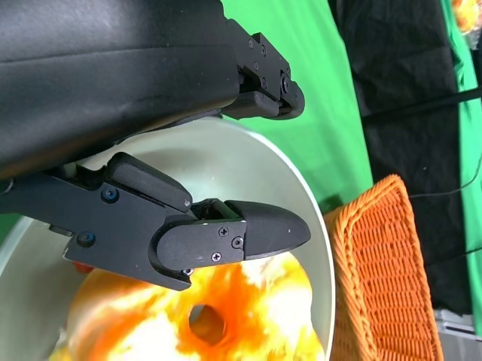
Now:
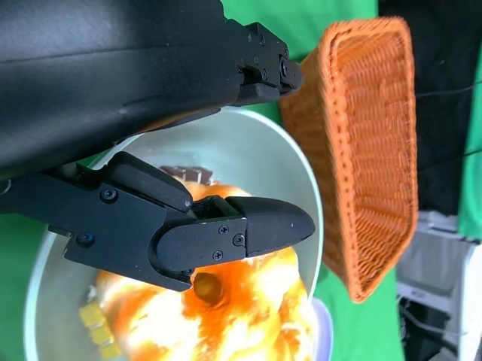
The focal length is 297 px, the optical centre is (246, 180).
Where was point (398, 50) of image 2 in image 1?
[397, 198]
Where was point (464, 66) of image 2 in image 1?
[446, 171]
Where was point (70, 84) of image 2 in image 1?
on the gripper
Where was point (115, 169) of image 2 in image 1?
on the gripper
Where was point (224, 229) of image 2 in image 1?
moved
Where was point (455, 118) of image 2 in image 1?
[448, 218]
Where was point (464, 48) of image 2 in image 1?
[443, 156]
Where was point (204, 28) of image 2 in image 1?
on the gripper
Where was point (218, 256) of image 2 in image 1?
moved
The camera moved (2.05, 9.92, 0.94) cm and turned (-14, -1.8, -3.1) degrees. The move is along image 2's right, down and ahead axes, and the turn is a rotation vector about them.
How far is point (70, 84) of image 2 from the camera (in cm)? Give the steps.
In image 1: it moves with the camera, so can't triangulate
Estimated depth ≈ 5.8 cm
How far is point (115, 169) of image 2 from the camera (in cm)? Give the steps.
In image 1: it moves with the camera, so can't triangulate
Estimated depth ≈ 9.2 cm
